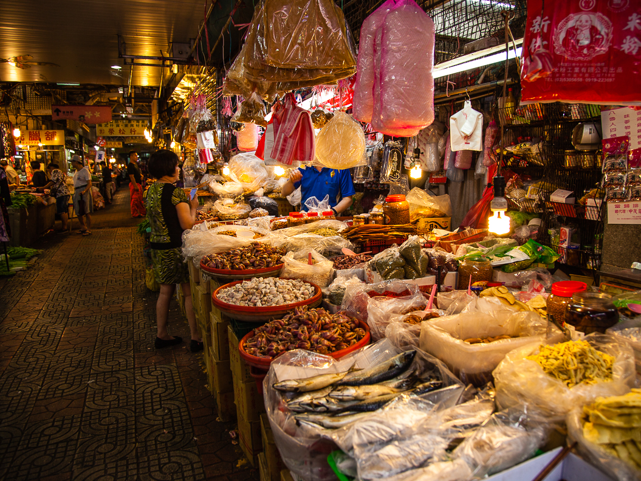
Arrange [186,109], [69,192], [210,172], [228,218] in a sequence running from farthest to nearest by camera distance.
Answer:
[69,192] > [210,172] > [186,109] > [228,218]

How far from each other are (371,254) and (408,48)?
5.85 ft

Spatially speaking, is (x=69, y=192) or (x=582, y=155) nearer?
(x=582, y=155)

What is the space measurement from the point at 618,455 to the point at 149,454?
2.76 m

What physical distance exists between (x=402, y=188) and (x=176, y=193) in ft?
10.0

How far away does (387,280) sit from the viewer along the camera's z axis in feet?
9.33

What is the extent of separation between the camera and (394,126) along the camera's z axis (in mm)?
2574

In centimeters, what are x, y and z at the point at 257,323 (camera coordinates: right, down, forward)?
(-43, 56, 268)

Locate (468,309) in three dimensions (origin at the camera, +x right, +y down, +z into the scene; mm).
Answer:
(787, 366, 2114)

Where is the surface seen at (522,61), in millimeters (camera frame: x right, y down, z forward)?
(1106, -980, 2167)

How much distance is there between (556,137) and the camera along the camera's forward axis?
4.13 meters

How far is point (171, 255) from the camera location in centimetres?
425

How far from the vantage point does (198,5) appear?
615cm

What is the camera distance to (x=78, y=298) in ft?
20.4

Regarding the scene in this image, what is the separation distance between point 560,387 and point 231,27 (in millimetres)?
4424

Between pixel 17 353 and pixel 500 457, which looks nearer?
pixel 500 457

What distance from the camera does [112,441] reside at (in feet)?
9.56

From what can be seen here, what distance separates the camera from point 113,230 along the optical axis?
1276cm

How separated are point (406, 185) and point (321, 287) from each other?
2.95m

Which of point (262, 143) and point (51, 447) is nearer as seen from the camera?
point (51, 447)

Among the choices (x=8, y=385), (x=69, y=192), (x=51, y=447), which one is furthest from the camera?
(x=69, y=192)

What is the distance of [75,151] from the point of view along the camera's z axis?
24045mm

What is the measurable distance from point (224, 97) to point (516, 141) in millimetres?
4637
